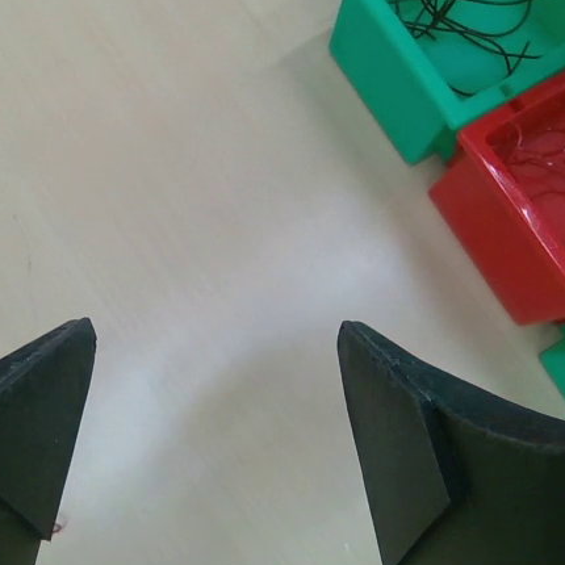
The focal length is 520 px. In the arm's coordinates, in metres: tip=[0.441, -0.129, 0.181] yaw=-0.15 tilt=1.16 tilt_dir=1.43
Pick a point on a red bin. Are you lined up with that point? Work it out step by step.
Red bin: at (542, 193)
Where the gripper would land, going straight down: (229, 373)
Offset right in the image ≈ 0.201 m
Offset up in the image ≈ 0.111 m
Image right, in the arm's axes = (cos(yaw), sin(yaw)) = (cos(-0.15), sin(-0.15)) = (0.989, -0.149)
Image up, in the arm's axes = (-sin(yaw), cos(yaw)) = (0.149, 0.989)
Move = offset right × image right + offset up × image up = 0.201 × (0.989, -0.149) + 0.111 × (0.149, 0.989) = (0.215, 0.080) m
Goal = tip + move = (0.441, -0.129) + (0.215, 0.080) = (0.656, -0.049) m
Distance to move = √(0.215² + 0.080²) = 0.229 m
Lined up (within 0.02 m)? 0.229 ≥ 0.02, so no
